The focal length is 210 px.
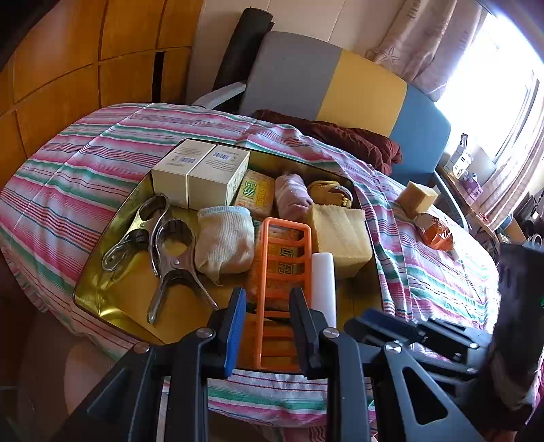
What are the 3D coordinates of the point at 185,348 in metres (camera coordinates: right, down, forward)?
(-0.031, 0.042, 0.067)

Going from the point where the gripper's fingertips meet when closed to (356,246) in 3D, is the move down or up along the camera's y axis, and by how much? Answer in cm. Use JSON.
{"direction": "up", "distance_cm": 2.6}

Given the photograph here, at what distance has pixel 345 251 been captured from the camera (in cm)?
20.3

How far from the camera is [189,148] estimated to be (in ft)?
0.84

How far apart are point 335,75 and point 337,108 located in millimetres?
172

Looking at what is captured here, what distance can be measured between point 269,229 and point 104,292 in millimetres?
183

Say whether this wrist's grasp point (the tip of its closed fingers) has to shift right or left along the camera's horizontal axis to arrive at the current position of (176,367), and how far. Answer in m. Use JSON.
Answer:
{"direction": "left", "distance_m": 0.031}

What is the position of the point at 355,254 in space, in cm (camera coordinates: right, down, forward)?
(9.1, 1.7, 20.3)

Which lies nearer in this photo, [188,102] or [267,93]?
[267,93]

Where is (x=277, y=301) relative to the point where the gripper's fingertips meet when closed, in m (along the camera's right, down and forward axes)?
(0.009, 0.019, 0.042)

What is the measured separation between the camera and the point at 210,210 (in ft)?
0.71

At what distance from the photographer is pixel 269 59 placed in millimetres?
727

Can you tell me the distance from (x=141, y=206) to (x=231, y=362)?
0.21 m

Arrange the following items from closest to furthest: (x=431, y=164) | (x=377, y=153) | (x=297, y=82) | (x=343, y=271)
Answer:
(x=343, y=271), (x=377, y=153), (x=297, y=82), (x=431, y=164)

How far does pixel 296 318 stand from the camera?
0.321ft

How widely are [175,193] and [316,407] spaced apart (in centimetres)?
28.7

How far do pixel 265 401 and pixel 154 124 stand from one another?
54.7 cm

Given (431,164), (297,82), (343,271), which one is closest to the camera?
(343,271)

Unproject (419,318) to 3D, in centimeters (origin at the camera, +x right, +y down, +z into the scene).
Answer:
(22.8, 12.1, 23.6)

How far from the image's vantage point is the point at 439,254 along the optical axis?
0.36 meters

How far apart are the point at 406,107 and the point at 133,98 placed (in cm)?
134.4

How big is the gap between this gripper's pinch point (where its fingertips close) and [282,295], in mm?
45

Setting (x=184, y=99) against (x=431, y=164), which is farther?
(x=184, y=99)

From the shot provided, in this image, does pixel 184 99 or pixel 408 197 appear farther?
pixel 184 99

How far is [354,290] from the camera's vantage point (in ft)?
0.73

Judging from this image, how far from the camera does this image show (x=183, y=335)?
169 mm

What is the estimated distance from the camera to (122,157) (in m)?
0.29
